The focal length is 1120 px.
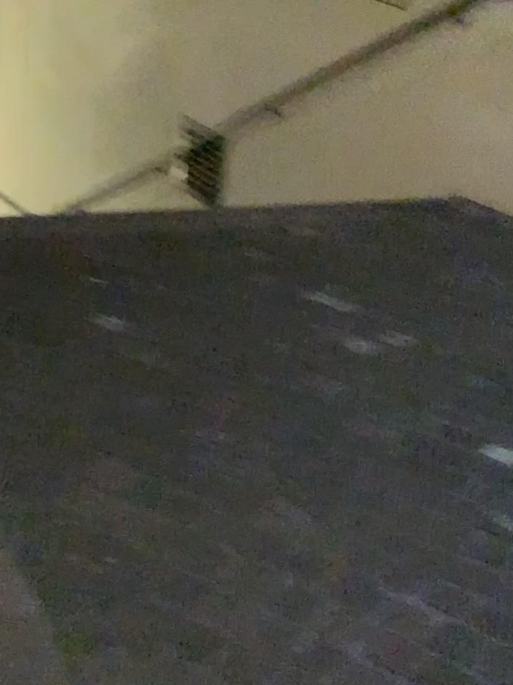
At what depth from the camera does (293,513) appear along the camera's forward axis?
243 centimetres

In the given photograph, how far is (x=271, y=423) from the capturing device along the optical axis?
2.80 meters

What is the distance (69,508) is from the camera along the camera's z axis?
237 cm

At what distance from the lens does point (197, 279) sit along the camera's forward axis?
3.71 m

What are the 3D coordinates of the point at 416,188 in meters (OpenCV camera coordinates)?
(0.71, -0.68, 5.02)

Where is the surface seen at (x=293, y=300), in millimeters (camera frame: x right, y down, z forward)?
(118, -133, 3594)

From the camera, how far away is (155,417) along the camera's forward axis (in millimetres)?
2775

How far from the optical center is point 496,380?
3.16 m

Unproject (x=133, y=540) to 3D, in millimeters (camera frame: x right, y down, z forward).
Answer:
(-252, 406, 2277)

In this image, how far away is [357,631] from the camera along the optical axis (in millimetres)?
2085

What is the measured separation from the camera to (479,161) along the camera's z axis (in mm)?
4766

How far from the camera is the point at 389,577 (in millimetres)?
2251
